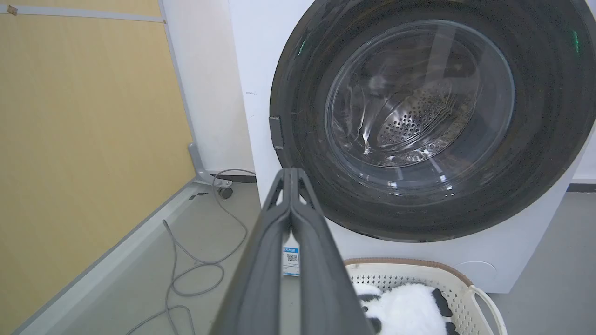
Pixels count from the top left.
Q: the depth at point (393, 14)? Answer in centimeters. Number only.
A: 31.8
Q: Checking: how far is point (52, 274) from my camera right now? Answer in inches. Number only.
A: 23.0
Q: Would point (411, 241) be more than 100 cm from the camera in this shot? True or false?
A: false
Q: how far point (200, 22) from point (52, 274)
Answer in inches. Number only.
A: 38.3
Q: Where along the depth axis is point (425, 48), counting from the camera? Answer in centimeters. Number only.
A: 36.1
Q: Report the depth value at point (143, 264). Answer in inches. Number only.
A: 30.7
